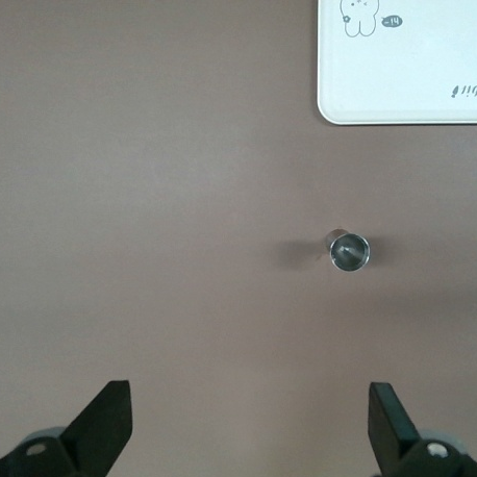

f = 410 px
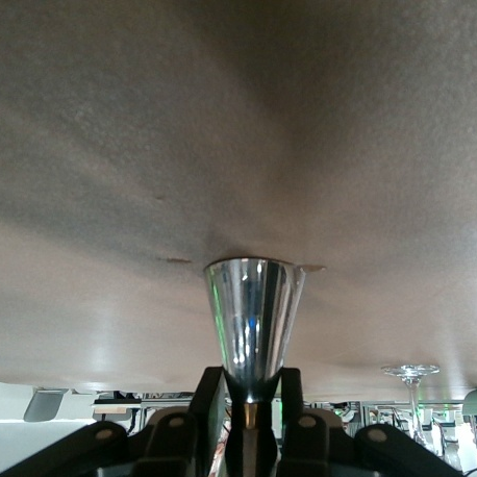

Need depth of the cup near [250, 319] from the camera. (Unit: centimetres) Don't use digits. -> Fourteen centimetres.
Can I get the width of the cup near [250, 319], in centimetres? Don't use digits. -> Three centimetres.
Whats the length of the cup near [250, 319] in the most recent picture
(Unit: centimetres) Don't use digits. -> Four centimetres.
